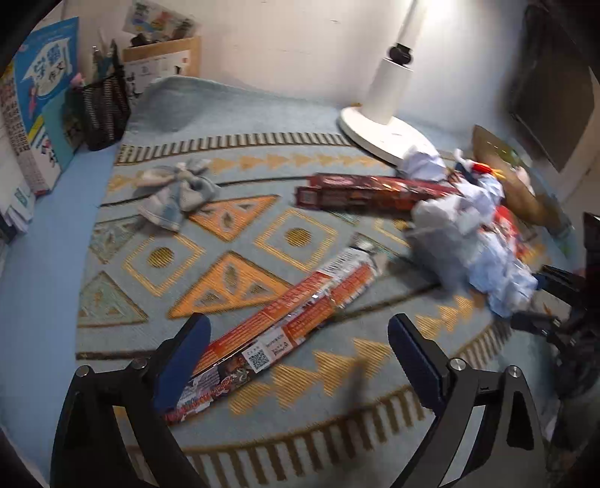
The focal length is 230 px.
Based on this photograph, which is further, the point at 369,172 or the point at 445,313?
the point at 369,172

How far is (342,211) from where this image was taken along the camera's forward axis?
19.3 cm

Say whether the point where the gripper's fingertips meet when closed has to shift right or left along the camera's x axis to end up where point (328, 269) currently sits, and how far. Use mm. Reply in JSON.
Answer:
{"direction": "right", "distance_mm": 19}

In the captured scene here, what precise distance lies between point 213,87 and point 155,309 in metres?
0.25

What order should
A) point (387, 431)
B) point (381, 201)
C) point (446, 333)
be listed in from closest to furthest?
point (387, 431) < point (446, 333) < point (381, 201)

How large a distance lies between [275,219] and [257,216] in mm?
14

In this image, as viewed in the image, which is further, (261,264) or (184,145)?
(184,145)

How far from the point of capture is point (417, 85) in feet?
1.03

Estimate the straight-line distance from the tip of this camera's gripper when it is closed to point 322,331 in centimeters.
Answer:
2.1

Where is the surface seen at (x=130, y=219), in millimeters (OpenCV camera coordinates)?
(-136, -26, 151)

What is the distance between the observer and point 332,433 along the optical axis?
99 millimetres

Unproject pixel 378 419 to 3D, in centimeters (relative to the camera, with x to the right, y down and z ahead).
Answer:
(4.9, 10.3, 10.6)

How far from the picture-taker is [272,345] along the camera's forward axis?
11.3cm

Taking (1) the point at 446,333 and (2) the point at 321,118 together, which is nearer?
(1) the point at 446,333

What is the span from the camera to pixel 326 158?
0.23m

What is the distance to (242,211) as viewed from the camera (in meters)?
0.17

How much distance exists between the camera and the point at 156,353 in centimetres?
7.0

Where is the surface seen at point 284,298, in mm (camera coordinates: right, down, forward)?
(-7, 27, 127)

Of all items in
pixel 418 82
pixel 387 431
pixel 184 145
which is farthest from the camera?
pixel 418 82

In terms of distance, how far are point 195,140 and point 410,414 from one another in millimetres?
316

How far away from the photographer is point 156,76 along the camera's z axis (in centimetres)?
15.6

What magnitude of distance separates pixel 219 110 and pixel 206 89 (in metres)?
0.04

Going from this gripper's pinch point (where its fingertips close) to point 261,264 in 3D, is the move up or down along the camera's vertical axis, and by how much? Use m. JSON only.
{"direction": "up", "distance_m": 0.025}

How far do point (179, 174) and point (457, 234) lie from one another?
0.712ft

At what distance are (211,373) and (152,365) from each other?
0.134 ft

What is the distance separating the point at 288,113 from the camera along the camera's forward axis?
0.28 m

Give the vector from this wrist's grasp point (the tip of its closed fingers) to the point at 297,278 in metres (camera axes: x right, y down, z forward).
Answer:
(0.001, -0.016, 0.020)
